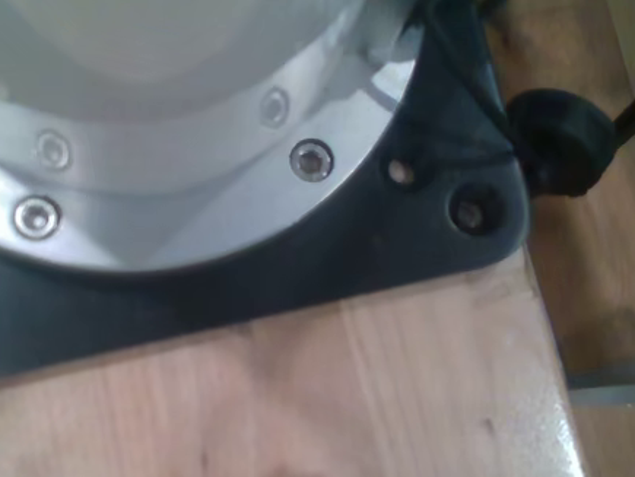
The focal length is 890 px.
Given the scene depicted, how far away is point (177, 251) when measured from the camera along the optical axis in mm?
164

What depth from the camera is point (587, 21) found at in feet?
3.508

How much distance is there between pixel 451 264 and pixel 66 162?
0.096 m

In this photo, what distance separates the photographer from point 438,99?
0.590 feet

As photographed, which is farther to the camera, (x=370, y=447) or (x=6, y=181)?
(x=370, y=447)

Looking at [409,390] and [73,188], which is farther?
[409,390]

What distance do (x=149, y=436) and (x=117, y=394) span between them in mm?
11

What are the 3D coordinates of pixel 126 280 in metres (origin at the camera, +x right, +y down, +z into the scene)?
(-0.036, 0.008, 0.165)

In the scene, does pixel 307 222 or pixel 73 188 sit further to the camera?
pixel 307 222

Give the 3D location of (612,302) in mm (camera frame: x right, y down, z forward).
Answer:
(321, 71, 993)

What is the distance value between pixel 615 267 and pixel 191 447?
0.894 meters

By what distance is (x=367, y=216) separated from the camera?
0.175 metres

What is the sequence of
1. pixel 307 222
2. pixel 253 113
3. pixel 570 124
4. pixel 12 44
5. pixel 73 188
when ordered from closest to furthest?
pixel 12 44 → pixel 253 113 → pixel 73 188 → pixel 307 222 → pixel 570 124

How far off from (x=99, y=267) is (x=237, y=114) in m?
0.063

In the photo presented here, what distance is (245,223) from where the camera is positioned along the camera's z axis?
165 mm

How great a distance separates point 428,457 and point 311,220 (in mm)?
57

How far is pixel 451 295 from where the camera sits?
193mm

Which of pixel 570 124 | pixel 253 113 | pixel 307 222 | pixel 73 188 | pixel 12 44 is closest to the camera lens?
pixel 12 44

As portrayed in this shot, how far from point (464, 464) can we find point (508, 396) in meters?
0.017

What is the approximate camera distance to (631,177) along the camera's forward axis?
1.021 metres

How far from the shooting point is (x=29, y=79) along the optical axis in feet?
0.300

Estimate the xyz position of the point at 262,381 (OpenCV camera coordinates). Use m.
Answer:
(-0.011, 0.030, 0.183)

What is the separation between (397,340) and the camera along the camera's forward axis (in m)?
0.189
